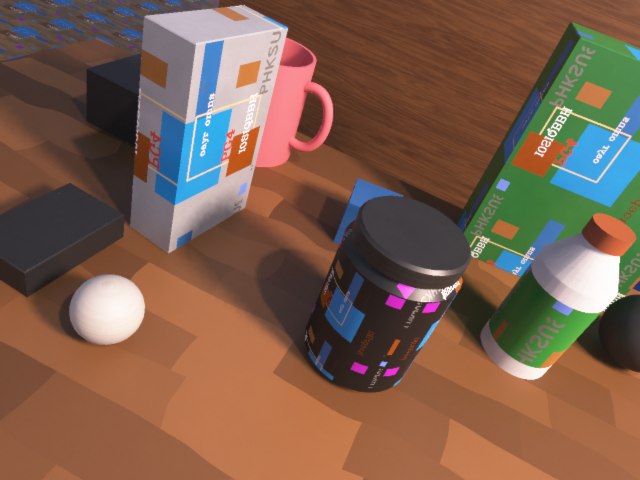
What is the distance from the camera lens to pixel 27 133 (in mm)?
455

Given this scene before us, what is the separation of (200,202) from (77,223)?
0.287 ft

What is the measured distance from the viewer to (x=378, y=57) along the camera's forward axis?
844mm

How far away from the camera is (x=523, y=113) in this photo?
458 millimetres

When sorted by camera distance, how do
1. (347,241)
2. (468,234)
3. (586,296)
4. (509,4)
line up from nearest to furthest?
(347,241)
(586,296)
(468,234)
(509,4)

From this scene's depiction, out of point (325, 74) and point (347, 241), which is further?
point (325, 74)

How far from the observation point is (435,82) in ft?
2.722

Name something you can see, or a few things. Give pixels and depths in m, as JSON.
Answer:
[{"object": "jar", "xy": [385, 292], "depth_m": 0.281}, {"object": "box", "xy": [54, 236], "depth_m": 0.340}]

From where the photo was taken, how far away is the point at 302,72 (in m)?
0.472

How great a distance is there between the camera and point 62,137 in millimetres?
466

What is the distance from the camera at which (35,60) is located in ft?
1.837

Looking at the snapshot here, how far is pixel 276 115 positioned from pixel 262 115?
0.093 meters

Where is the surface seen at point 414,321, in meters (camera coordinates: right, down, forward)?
(0.055, 0.047, 0.293)

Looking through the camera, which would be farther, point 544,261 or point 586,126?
point 586,126

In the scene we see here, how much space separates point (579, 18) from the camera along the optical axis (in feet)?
2.337

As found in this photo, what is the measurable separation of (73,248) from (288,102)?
242mm

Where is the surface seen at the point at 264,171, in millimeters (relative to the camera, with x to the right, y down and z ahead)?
(-57, -71, 519)

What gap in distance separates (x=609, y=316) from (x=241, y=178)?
335mm
